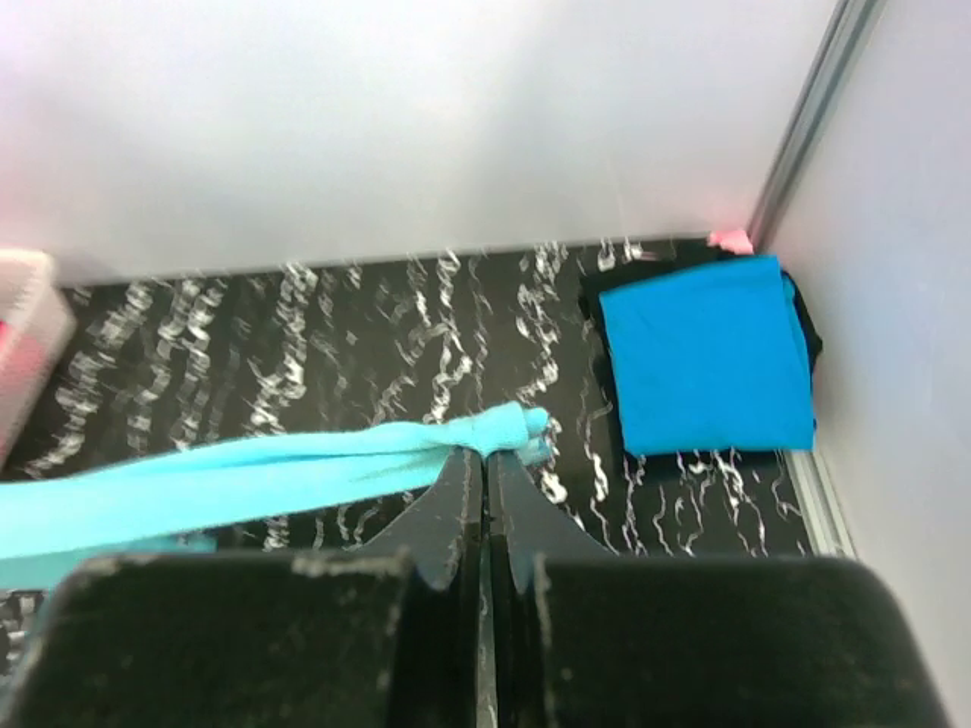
So how far is the white plastic lattice basket located at (35, 314) from the cloth located at (251, 478)? Measure in cm. Return JSON.
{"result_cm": 77.2}
Grasp planning: width of the fabric located at (709, 355)? Measure in cm. Return JSON.
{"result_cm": 20.8}
Guess how far the fabric located at (709, 355) is from the lens. Measure in cm. Return JSON.
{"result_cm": 64.1}
Need depth of the white plastic lattice basket from the camera. Measure in cm. Return JSON.
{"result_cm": 73.5}
